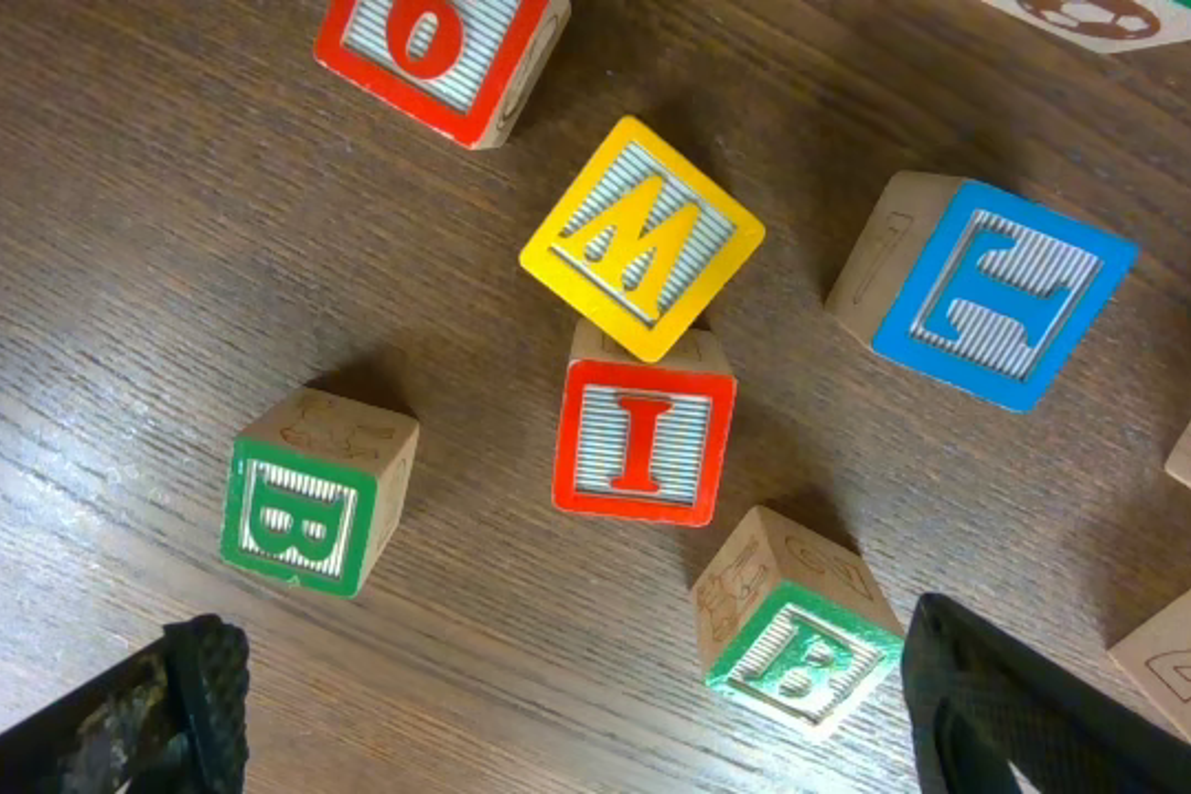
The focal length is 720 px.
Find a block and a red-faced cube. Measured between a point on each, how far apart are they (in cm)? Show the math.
Block: pixel (980, 279), depth: about 11.4 cm
Red-faced cube: pixel (647, 411), depth: about 12.7 cm
Difference in the image plane: about 5.6 cm
Depth difference = 12.7 - 11.4 = 1.3 cm
Total distance = sqrt(difference in the image plane^2 + depth difference^2) = sqrt(5.6^2 + 1.3^2) = 5.7 cm
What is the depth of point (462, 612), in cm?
18.3
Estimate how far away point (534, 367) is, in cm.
15.9
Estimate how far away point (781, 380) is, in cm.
15.4
